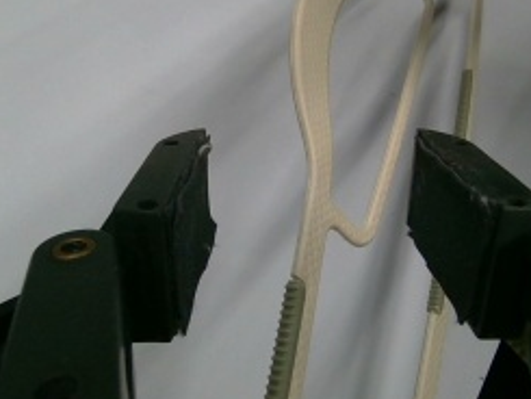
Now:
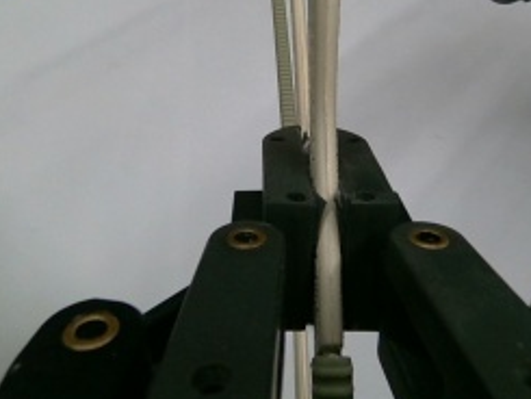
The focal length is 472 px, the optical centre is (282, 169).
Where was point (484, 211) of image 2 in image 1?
hidden
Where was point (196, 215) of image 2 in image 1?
[61, 206]
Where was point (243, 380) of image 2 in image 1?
on the gripper
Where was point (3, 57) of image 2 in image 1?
out of view
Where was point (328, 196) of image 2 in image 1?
moved
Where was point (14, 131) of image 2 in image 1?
out of view
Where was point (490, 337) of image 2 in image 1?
on the gripper
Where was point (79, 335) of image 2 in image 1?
on the gripper
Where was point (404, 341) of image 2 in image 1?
on the gripper
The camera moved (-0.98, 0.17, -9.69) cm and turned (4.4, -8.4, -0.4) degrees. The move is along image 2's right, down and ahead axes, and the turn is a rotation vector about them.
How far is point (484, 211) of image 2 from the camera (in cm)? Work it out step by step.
Same point in image 1: hidden, so can't triangulate
Estimated depth ≈ 35.7 cm
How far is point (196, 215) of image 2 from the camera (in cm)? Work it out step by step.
Same point in image 1: (61, 206)
Lens distortion: small
Without the rotation = (61, 206) rotated by (-4.4, 8.4, 0.4) degrees = (139, 239)
Parallax in x = 139 − 196 = -57 px
Pixels from centre = 139 − 282 = -143 px
Depth = (focal length × move right − pixels from centre × move ahead) / parallax = (472 × (-0.98) − (-143) × (-9.69)) / (-57) = (-462.56 − 1385.67) / (-57) = -1848.23 / (-57) = 32.4 cm
